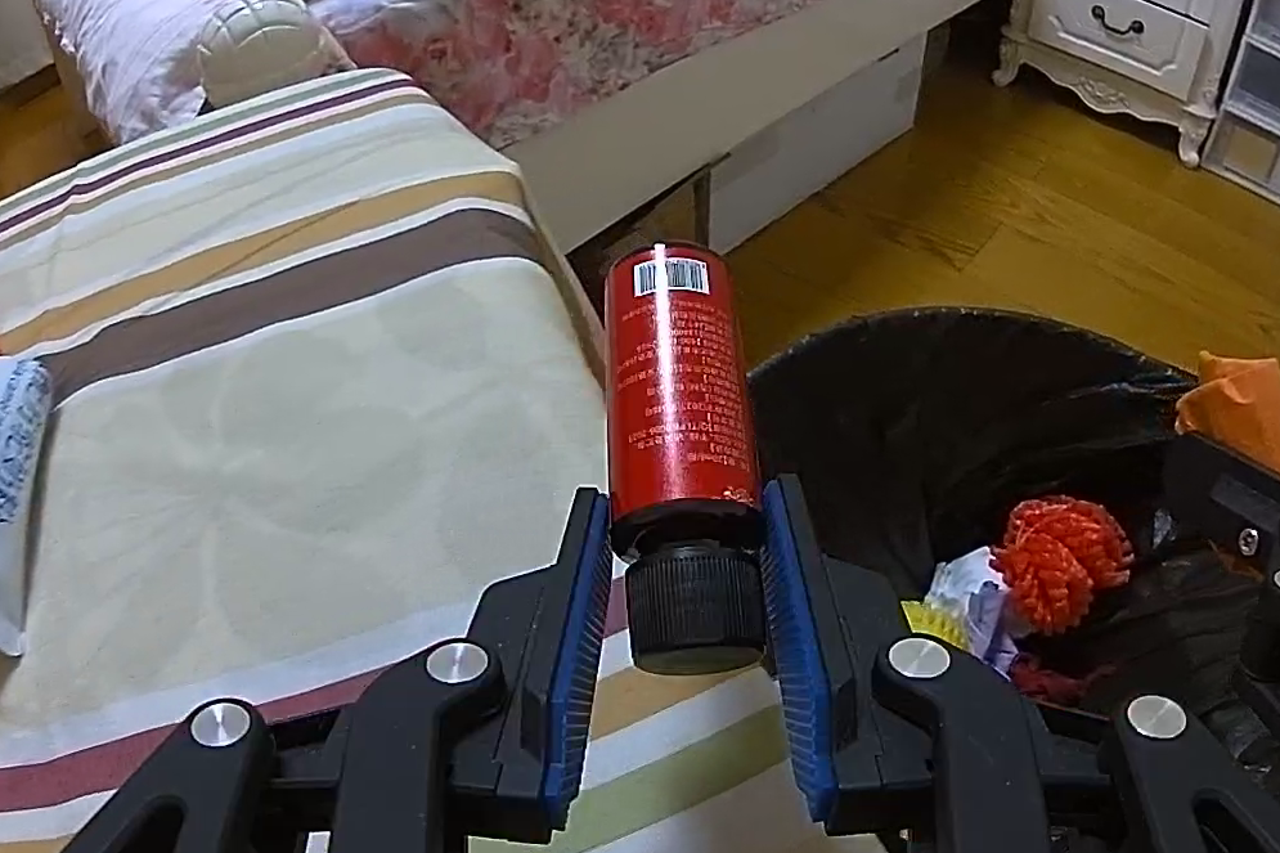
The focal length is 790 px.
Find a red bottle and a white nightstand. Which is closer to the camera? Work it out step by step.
Red bottle: at (685, 465), depth ~ 11.1 cm
White nightstand: at (1127, 7), depth ~ 138.5 cm
Depths: 11.1 < 138.5
Closer to the camera: red bottle
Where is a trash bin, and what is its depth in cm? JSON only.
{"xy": [914, 425], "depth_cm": 34.6}
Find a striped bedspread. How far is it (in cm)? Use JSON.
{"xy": [313, 337], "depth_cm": 21.9}
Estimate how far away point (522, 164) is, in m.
0.740
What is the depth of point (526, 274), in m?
0.246
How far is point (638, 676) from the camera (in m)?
0.150
